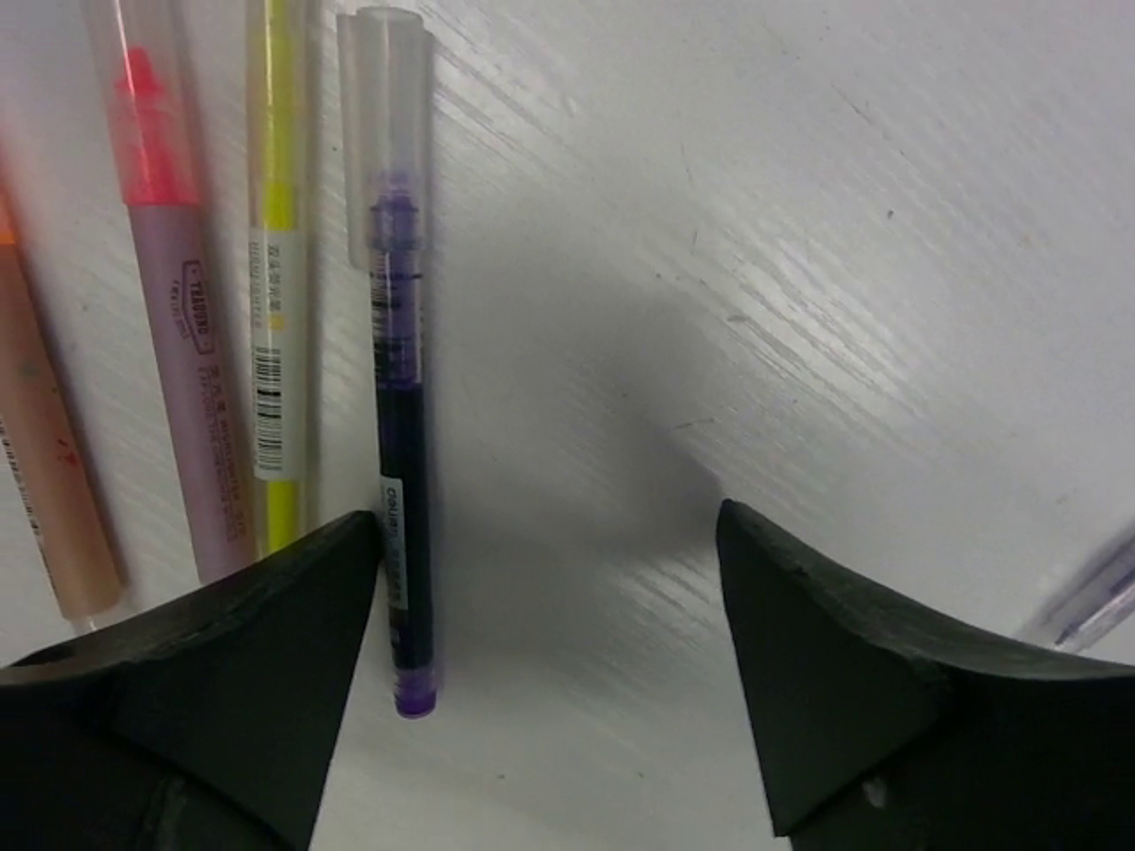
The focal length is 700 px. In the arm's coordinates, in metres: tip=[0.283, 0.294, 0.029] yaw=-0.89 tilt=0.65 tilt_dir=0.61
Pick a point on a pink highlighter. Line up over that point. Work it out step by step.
Pink highlighter: at (132, 31)
Spot straight below the gripper: (546, 520)
Gap right in the image ≈ -0.069 m
Gap up in the image ≈ 0.093 m
Image right, in the arm's axes = (cos(yaw), sin(yaw)) = (cos(-0.89), sin(-0.89)) = (0.629, -0.777)
Image up, in the arm's axes = (-sin(yaw), cos(yaw)) = (0.777, 0.629)
Move = gap right × image right + gap up × image up = -0.069 × (0.629, -0.777) + 0.093 × (0.777, 0.629) = (0.029, 0.112) m
Goal = tip + move = (0.283, 0.294) + (0.029, 0.112) = (0.312, 0.406) m
Distance to move = √(0.029² + 0.112²) = 0.116 m
Lined up to begin with (within 0.02 m)? 0.116 ≥ 0.02, so no
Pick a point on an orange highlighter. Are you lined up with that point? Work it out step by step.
Orange highlighter: at (41, 447)
Spot straight below the gripper: (546, 520)
Gap right in the image ≈ -0.099 m
Gap up in the image ≈ 0.019 m
Image right, in the arm's axes = (cos(yaw), sin(yaw)) = (cos(-0.89), sin(-0.89)) = (0.629, -0.777)
Image up, in the arm's axes = (-sin(yaw), cos(yaw)) = (0.777, 0.629)
Move = gap right × image right + gap up × image up = -0.099 × (0.629, -0.777) + 0.019 × (0.777, 0.629) = (-0.048, 0.089) m
Goal = tip + move = (0.283, 0.294) + (-0.048, 0.089) = (0.235, 0.383) m
Distance to move = √((-0.048)² + 0.089²) = 0.101 m
Lined up (within 0.02 m)? 0.101 ≥ 0.02, so no
